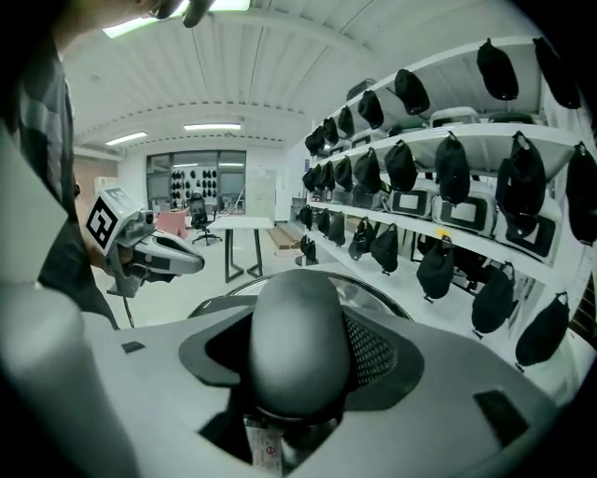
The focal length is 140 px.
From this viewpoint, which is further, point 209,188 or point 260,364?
point 209,188

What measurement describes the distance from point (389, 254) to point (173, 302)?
204.3 centimetres

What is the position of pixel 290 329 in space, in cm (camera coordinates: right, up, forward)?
(-0.4, -5.7, 7.9)

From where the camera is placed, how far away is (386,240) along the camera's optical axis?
0.61m

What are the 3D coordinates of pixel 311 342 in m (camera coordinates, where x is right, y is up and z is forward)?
(0.009, -0.062, 0.073)

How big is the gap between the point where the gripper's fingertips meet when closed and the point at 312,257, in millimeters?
1435

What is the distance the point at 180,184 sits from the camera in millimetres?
3743

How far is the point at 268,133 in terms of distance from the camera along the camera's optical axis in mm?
3608

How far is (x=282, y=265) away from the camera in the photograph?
7.328 ft

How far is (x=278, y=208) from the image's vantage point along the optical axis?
445.6 centimetres

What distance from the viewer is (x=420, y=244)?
1.52 meters

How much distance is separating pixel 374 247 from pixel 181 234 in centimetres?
302.5

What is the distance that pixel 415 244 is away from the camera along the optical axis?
5.458 feet

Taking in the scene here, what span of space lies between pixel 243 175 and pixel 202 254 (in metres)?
3.06

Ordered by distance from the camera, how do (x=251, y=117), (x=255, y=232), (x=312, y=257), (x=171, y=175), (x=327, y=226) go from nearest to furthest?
(x=327, y=226) < (x=312, y=257) < (x=255, y=232) < (x=251, y=117) < (x=171, y=175)

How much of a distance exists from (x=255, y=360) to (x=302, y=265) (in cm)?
190.4

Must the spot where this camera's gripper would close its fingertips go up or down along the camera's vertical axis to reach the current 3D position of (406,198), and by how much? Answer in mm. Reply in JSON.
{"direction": "up", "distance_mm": 300}

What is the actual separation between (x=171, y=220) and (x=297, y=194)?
356.5 cm

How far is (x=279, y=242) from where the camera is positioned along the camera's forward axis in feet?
10.04

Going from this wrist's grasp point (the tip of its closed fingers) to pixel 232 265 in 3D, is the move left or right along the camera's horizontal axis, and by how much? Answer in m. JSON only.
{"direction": "left", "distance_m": 0.953}

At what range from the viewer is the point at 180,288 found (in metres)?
1.45

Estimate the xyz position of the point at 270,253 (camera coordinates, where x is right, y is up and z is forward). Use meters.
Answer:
(-0.490, -0.292, 2.669)

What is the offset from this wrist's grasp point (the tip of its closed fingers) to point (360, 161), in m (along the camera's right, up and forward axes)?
(0.378, 0.502, 0.611)

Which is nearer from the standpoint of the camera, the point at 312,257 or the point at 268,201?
the point at 312,257

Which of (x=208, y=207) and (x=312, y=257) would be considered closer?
(x=312, y=257)

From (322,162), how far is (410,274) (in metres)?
1.21

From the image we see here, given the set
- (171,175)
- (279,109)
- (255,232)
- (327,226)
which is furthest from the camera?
(171,175)
